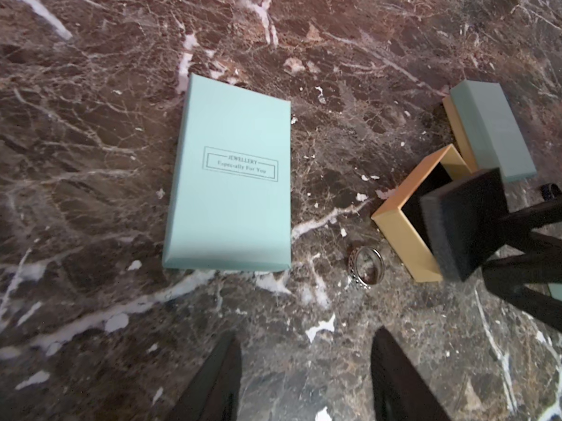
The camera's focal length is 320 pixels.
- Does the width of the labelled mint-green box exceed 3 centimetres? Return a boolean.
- true
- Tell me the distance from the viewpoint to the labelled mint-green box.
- Somewhere near 13.7 centimetres.
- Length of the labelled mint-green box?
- Looks like 8.0 centimetres.
